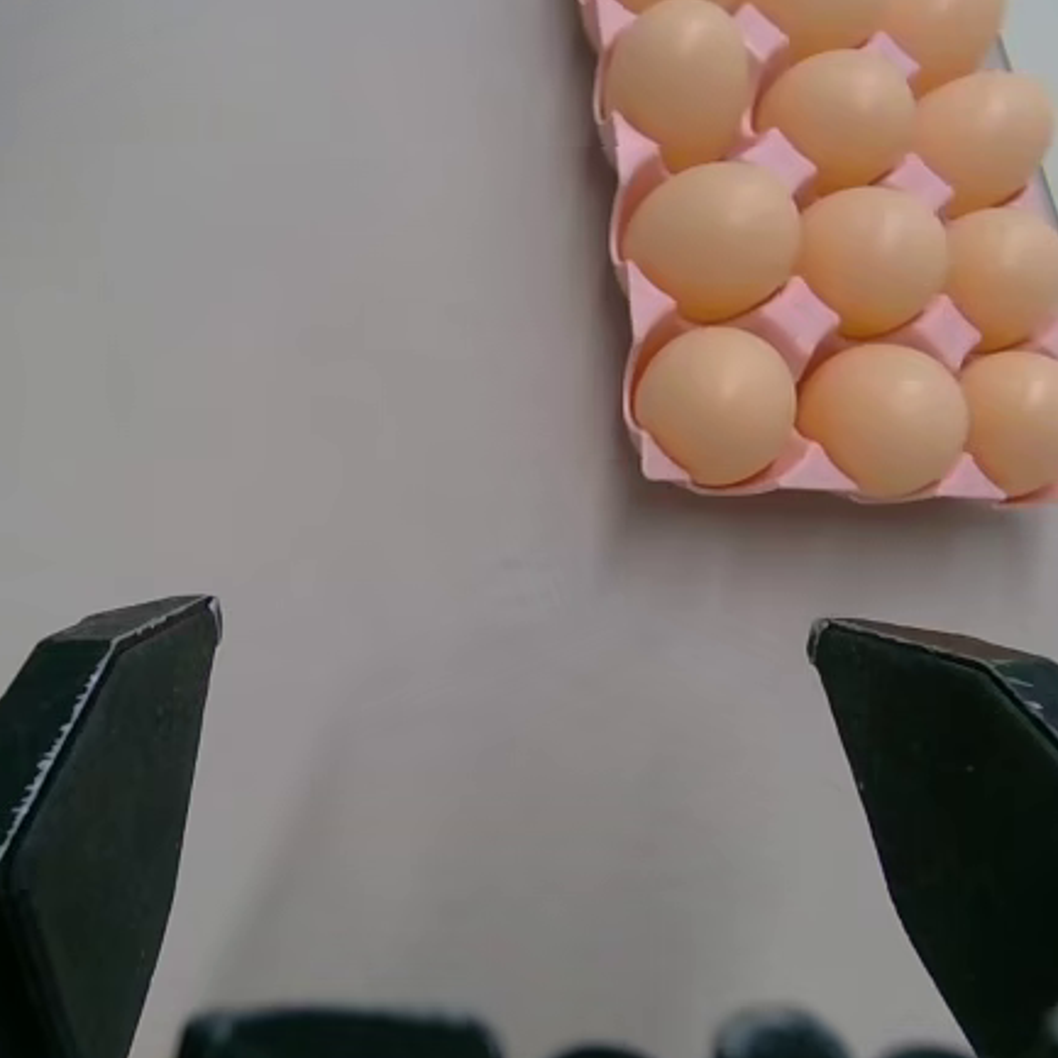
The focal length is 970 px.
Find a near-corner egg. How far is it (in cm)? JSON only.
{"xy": [883, 406], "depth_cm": 23.4}
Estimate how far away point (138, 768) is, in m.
0.077
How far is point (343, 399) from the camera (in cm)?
24.1
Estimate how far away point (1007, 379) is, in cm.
24.8
